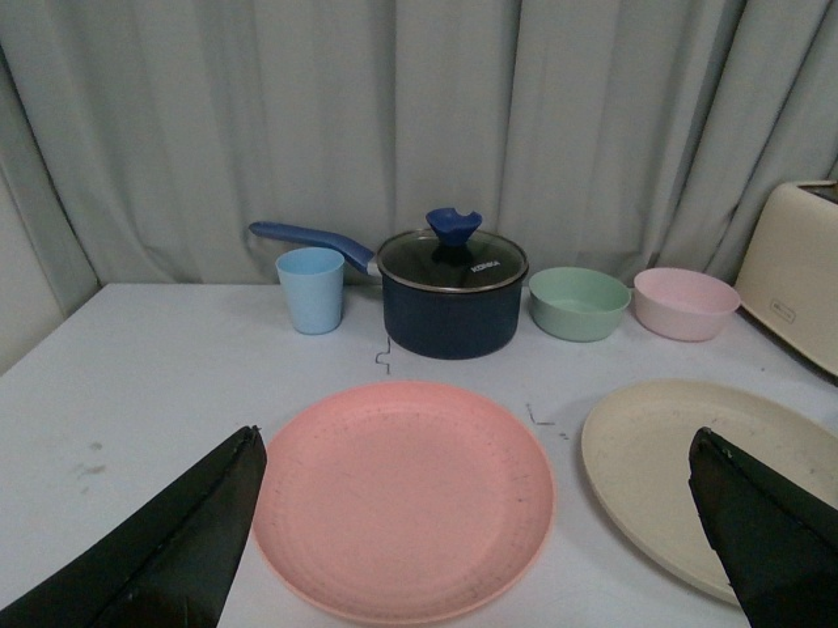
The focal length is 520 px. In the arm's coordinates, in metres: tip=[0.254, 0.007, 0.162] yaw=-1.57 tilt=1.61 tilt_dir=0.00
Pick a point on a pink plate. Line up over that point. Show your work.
Pink plate: at (405, 497)
Spot straight below the gripper: below the picture
Error right in the picture ~ -0.012 m
Error up in the picture ~ 0.217 m
Picture right, in the arm's axes = (cos(yaw), sin(yaw)) = (cos(-1.57), sin(-1.57)) = (0.001, -1.000)
Picture up, in the arm's axes = (-sin(yaw), cos(yaw)) = (1.000, 0.001)
Move = error right * picture right + error up * picture up = -0.012 * (0.001, -1.000) + 0.217 * (1.000, 0.001) = (0.217, 0.012) m
New position = tip + move = (0.254, 0.007) + (0.217, 0.012) = (0.471, 0.019) m
Distance to move = sqrt(0.217**2 + 0.012**2) = 0.217 m
Lined up to begin with (within 0.02 m)? 0.217 >= 0.02, so no
